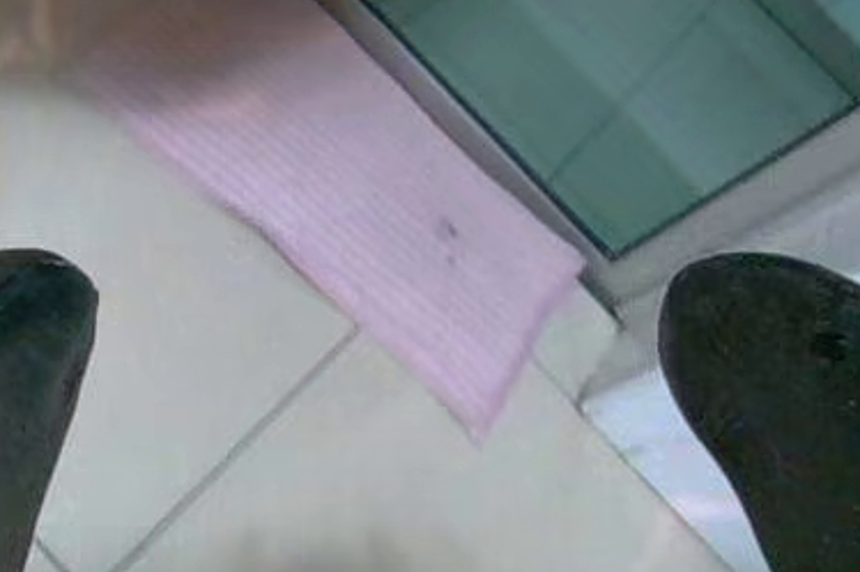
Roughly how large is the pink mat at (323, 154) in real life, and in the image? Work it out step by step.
Physical size ≈ 54.5 cm
Edges: (155, 0), (532, 344)
Apparent size = sqrt((532 - 155)^2 + (344 - 0)^2) = 510 px
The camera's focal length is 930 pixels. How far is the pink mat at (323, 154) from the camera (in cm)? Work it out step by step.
Depth = focal length * physical size / apparent size = 930 * 54.5 / 510 = 99.4 cm
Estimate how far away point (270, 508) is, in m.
0.82
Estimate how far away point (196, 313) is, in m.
0.86
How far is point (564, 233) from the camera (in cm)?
106.5
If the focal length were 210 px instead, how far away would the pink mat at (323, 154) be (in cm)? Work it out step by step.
Depth = focal length * physical size / apparent size = 210 * 54.5 / 510 = 22.4 cm
